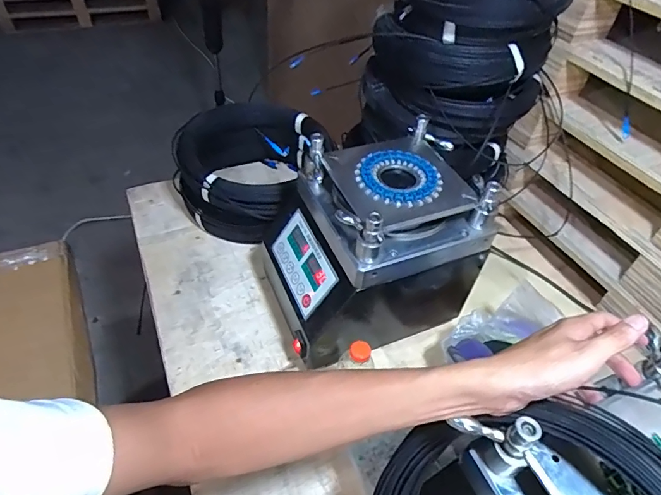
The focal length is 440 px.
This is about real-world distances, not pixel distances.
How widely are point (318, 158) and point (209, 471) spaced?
421 millimetres

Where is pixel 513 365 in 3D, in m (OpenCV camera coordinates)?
(0.146, 0.095, 0.351)

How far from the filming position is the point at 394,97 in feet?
2.919

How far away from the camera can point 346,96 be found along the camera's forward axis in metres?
1.485

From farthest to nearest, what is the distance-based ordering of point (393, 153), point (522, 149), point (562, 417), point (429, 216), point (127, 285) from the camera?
point (127, 285), point (522, 149), point (393, 153), point (429, 216), point (562, 417)

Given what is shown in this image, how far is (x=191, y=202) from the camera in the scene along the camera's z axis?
0.861 m

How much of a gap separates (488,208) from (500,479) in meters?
0.328

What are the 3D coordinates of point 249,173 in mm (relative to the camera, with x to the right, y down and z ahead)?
(-197, -178, 1062)

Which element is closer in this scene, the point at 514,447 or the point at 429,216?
the point at 514,447

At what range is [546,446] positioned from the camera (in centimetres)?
36.4

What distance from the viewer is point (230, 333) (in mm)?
731

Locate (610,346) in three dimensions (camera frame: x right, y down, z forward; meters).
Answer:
(0.225, 0.080, 0.353)

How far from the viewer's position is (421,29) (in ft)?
2.534

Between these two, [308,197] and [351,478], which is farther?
[308,197]

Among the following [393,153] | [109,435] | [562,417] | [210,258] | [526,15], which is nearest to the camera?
[109,435]

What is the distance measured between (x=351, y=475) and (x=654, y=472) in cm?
37.1

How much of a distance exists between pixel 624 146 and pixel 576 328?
633mm

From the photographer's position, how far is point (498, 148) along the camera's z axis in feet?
2.982

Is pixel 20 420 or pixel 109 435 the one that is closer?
pixel 20 420

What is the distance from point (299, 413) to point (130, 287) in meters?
1.549

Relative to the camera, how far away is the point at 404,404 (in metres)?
0.357

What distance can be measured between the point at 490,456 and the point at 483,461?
0.034 ft

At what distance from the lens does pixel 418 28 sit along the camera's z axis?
2.544 feet
